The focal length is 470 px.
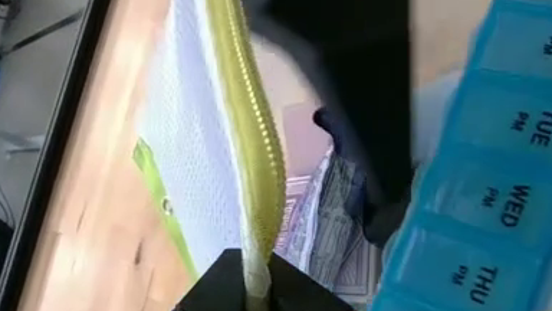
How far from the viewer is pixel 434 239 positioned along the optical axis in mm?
158

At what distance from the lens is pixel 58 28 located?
3.204 metres

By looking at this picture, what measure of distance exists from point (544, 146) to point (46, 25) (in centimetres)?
384.8

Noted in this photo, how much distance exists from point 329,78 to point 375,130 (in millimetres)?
22

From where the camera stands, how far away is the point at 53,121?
1.733 feet

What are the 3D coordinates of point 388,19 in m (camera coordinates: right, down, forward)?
(0.034, -0.042, 0.154)

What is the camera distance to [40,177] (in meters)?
0.510

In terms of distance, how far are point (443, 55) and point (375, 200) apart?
13.4cm

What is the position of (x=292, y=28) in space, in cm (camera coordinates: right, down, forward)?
(0.4, -3.7, 14.0)

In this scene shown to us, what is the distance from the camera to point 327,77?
144mm

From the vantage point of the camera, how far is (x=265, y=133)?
100mm

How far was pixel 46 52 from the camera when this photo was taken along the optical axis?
321.6 cm

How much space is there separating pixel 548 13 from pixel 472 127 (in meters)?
0.044

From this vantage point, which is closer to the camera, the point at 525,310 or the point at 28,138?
the point at 525,310

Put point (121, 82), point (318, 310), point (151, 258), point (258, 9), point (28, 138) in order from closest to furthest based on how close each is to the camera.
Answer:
point (318, 310)
point (258, 9)
point (151, 258)
point (121, 82)
point (28, 138)

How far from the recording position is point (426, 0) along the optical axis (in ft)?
0.903

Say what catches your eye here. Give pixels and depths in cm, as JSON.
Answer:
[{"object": "pill organiser", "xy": [513, 143], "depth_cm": 15.9}]
